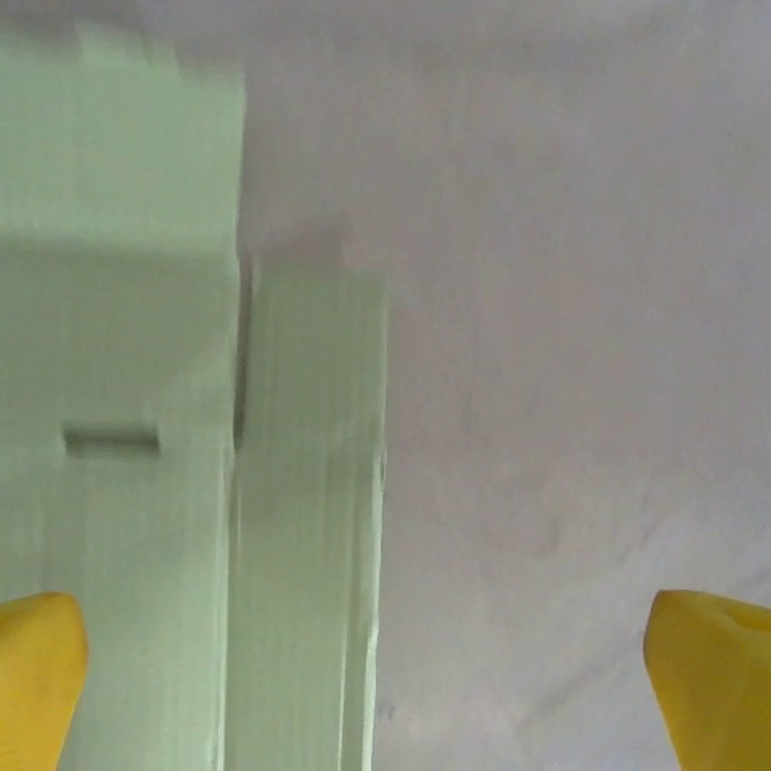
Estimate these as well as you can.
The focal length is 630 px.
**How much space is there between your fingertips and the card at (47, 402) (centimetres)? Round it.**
9 centimetres

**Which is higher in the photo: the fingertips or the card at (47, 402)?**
the card at (47, 402)

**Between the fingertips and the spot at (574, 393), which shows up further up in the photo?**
the spot at (574, 393)

